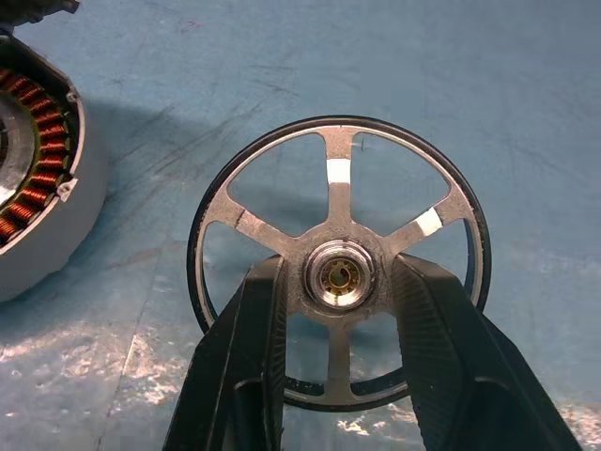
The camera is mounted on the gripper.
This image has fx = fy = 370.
Operator: Please compare the spot at (218, 337) and the spot at (544, 230) and say which is nearer to the camera.
Robot: spot at (218, 337)
Operator: Can you tell if the spot at (531, 316) is closer to the camera than the spoked rotor at (340, 273)? Yes or no?
Robot: no
Operator: What's the depth to the spot at (471, 304)? I need it in meters. Just the number.
Robot: 0.070
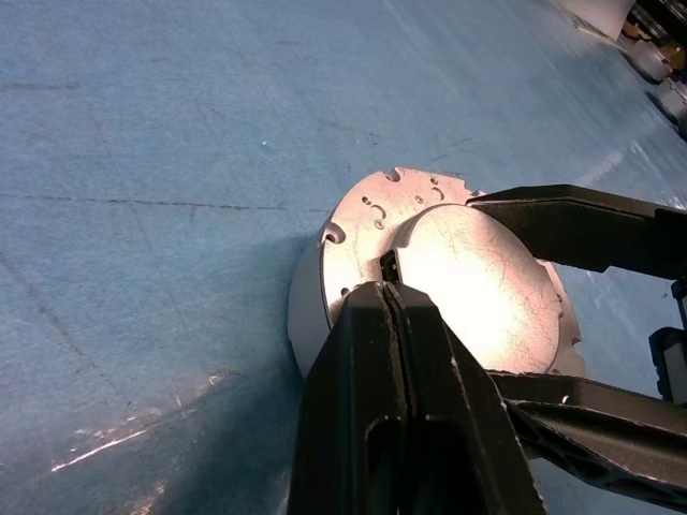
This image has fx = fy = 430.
Operator: Please compare the spot at (344, 18) and the spot at (41, 159) and say which is nearer to the camera.
Robot: spot at (41, 159)
Operator: Can you tell if the spot at (534, 90) is closer to the camera than the spot at (105, 160)? Yes or no?
Robot: no
Operator: What's the depth to the spot at (389, 41)? I need it in meters. Just the number.
Robot: 0.309
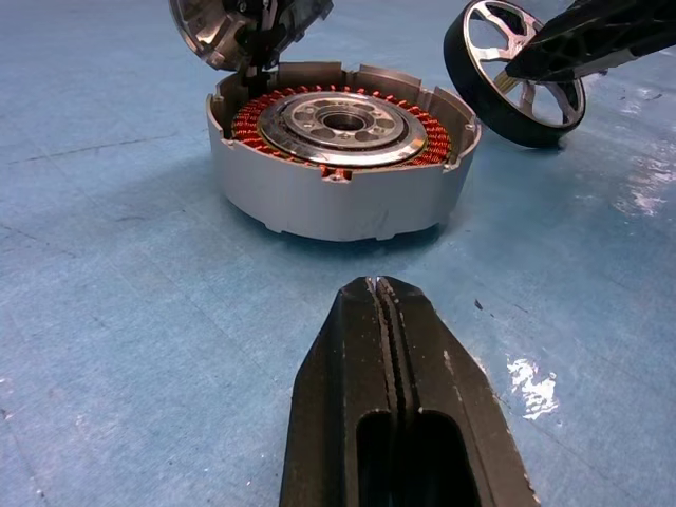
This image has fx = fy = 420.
Operator: Please compare the spot at (92, 389) and the motor housing at (340, 158) and say which is nearer to the camera.
Robot: spot at (92, 389)
Operator: Can you tell if the lid at (245, 29) is closer to the camera than the spot at (121, 416)? Yes or no?
Robot: no
Operator: What's the depth to the spot at (455, 108)? I need it in meters. Just the number.
Robot: 0.165
